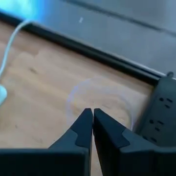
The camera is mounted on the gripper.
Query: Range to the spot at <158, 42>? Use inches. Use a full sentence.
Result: The spot at <158, 42> sits 17.1 in from the camera.
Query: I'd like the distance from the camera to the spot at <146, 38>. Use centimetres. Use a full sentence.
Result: The spot at <146, 38> appears at a camera distance of 43.9 cm.
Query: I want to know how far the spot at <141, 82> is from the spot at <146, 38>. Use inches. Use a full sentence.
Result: Measured in 3D, the distance from the spot at <141, 82> to the spot at <146, 38> is 6.5 in.
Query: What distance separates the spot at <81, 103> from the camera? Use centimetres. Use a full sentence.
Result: The spot at <81, 103> sits 30.3 cm from the camera.
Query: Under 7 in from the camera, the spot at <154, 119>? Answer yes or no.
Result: no
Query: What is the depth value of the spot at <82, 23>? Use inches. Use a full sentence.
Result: Measured from the camera, the spot at <82, 23> is 17.7 in away.
